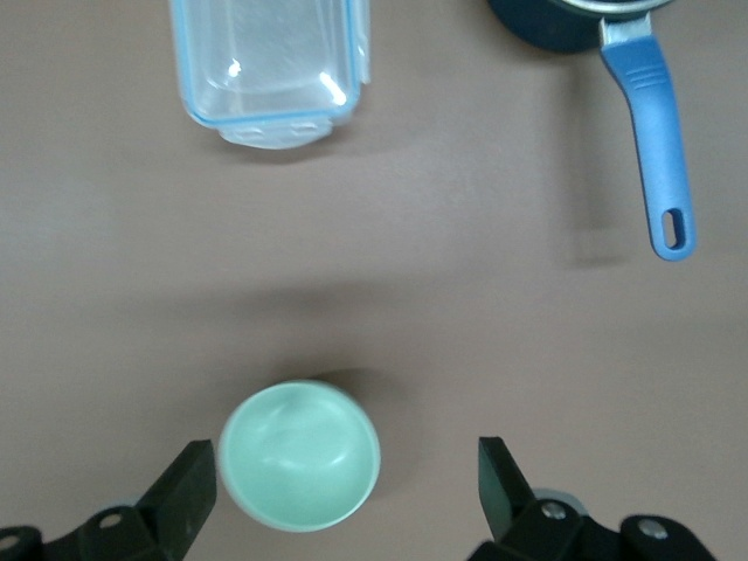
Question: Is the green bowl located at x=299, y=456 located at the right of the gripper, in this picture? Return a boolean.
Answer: false

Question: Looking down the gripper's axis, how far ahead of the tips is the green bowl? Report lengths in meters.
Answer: 0.252

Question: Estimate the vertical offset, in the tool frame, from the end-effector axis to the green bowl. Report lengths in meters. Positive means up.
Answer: -0.136

